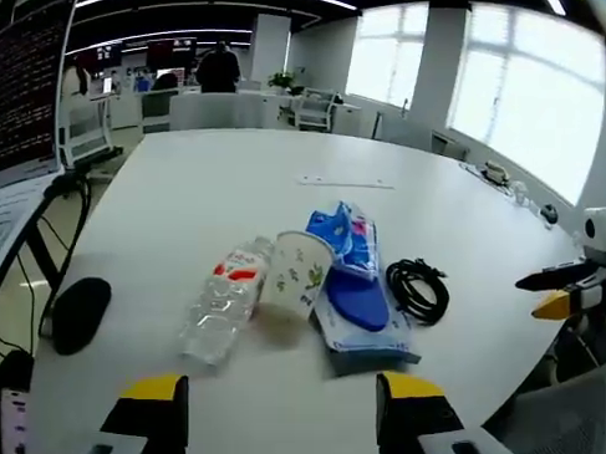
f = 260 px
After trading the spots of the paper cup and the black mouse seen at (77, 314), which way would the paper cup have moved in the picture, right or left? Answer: left
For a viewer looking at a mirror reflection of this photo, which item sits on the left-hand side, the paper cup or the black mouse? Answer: the paper cup
